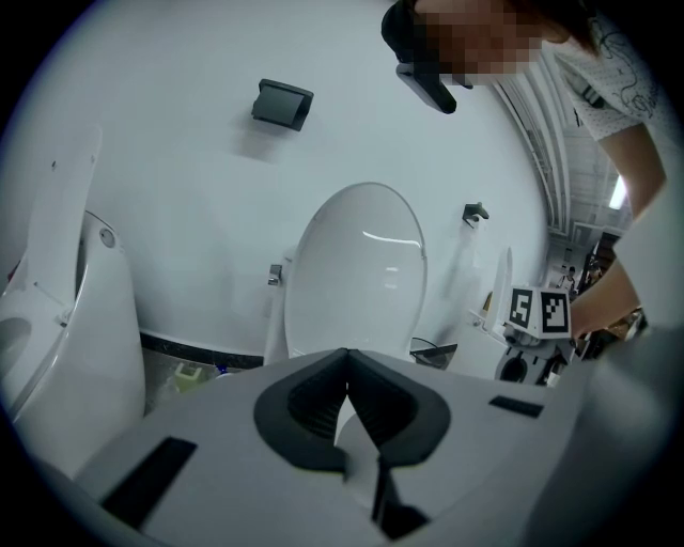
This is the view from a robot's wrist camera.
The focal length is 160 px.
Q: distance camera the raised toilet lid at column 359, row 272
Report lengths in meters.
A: 0.343 meters.
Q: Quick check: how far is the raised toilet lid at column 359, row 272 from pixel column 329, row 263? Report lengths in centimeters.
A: 7.1 centimeters.
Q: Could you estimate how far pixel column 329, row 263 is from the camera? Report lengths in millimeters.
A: 314 millimeters.
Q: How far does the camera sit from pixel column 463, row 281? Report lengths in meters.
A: 0.994 meters.
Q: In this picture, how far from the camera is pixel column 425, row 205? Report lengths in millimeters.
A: 699 millimeters.
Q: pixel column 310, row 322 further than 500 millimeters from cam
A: No.
